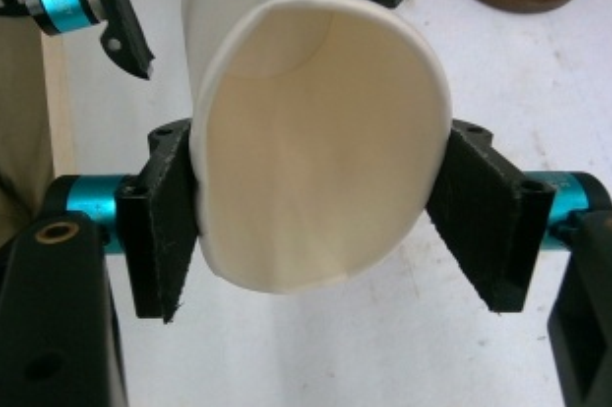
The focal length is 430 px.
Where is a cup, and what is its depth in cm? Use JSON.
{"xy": [319, 93], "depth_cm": 15.6}
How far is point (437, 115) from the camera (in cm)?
9.5
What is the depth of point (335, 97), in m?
0.15
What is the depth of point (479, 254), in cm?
8.9
